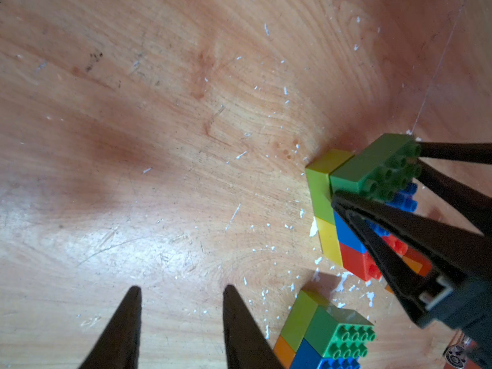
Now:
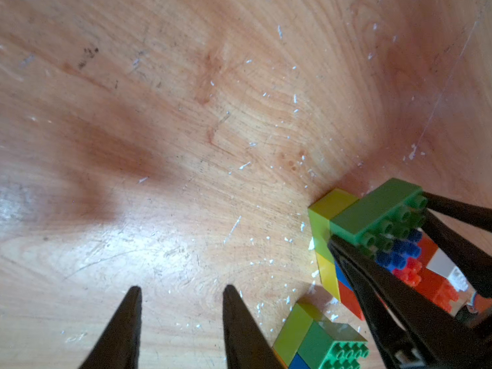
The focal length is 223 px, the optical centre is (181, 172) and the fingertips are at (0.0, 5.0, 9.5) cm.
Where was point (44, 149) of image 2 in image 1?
[58, 144]
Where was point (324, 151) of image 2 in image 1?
[318, 139]
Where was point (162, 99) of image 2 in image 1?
[161, 96]
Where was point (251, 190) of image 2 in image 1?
[249, 179]
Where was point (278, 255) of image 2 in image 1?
[279, 242]
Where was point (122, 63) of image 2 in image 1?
[124, 65]
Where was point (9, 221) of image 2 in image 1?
[29, 210]
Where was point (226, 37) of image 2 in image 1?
[216, 37]
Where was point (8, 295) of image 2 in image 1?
[29, 279]
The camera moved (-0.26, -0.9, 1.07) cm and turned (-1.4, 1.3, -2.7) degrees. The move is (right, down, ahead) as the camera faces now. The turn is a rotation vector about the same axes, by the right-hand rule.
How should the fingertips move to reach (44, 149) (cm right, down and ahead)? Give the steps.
Match in image 1: (58, 144)
Lens distortion: small
With the camera's turn undone = (58, 144) rotated by (1.4, -1.3, 2.7) degrees = (52, 132)
Disparity in y = 132 - 149 = -17 px
Pixels from centre = 132 - 172 = -40 px
Depth = (focal length × move down - pixels from centre × move ahead) / disparity = (223 × (-0.9) - (-40) × 1.07) / (-17) = (-200.7 - (-42.8)) / (-17) = -157.9 / (-17) = 9.3 cm
Right of the camera = (x - centre x) × depth / focal length = (44 - 181) × 9.3 / 223 = -5.7 cm
Down from the camera = (y - centre y) × depth / focal length = (149 - 172) × 9.3 / 223 = -1.0 cm
Offset = (right, down, depth) - fingertips = (-5.7, -1.0, 9.3) - (0.0, 5.0, 9.5) = (-5.7, -6.0, -0.2) cm
Is that point where the fingertips would close? no
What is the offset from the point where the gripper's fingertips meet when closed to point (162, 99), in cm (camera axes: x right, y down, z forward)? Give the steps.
Match in image 1: (161, 96)
Lens distortion: small
With the camera's turn undone = (161, 96) rotated by (1.4, -1.3, 2.7) degrees = (159, 89)
Disparity in y = 89 - 99 = -10 px
Pixels from centre = 89 - 172 = -83 px
Depth = (focal length × move down - pixels from centre × move ahead) / disparity = (223 × (-0.9) - (-83) × 1.07) / (-10) = (-200.7 - (-88.81)) / (-10) = -111.89 / (-10) = 11.2 cm
Right of the camera ≈ -0.9 cm
Down from the camera ≈ -3.4 cm
Offset = (right, down, depth) - fingertips = (-0.9, -3.4, 11.2) - (0.0, 5.0, 9.5) = (-0.9, -8.4, 1.7) cm
Is that point where the fingertips would close? no
